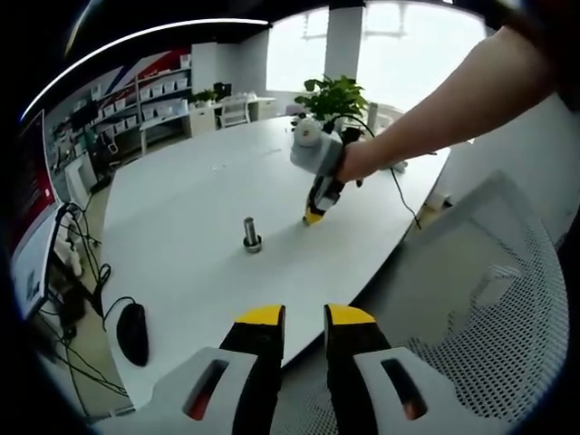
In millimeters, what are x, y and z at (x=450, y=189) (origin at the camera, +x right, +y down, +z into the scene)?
(1854, -372, 1833)

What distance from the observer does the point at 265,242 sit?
0.372 metres

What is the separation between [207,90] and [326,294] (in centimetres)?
393.1

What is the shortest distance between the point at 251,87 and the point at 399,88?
12.771 feet

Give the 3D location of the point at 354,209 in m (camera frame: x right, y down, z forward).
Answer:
(0.134, -0.025, 0.468)

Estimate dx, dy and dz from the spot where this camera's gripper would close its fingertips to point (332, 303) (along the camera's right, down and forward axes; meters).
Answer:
(0.051, 0.081, 0.156)

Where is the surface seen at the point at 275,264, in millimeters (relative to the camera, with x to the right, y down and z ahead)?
(-47, 79, 334)

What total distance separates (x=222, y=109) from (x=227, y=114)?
5.29 inches

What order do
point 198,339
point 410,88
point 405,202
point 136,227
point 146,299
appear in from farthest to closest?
point 410,88 > point 405,202 > point 136,227 > point 146,299 > point 198,339

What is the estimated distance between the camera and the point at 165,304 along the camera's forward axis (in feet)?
0.798

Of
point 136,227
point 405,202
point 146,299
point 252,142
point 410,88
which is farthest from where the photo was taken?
point 410,88

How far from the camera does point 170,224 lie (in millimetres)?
394

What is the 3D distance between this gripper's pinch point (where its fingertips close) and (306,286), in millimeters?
187

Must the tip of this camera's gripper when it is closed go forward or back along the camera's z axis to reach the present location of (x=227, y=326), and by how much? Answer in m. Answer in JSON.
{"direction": "forward", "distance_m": 0.113}

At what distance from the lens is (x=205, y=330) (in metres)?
0.226

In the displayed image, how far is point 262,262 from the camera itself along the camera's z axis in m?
0.335

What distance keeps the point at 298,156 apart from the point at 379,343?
25.6 centimetres

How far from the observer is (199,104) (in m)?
2.772

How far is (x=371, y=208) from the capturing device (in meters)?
0.477

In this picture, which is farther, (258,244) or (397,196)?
(397,196)

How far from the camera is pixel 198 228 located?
389mm

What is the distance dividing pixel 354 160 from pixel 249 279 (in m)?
0.254

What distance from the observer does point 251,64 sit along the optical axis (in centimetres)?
376.5

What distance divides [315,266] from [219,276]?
0.563 feet

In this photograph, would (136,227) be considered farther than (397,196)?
No

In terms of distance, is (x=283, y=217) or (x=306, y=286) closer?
(x=306, y=286)

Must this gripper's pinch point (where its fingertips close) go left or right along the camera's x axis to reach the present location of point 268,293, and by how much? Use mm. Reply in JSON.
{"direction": "left", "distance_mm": 50}
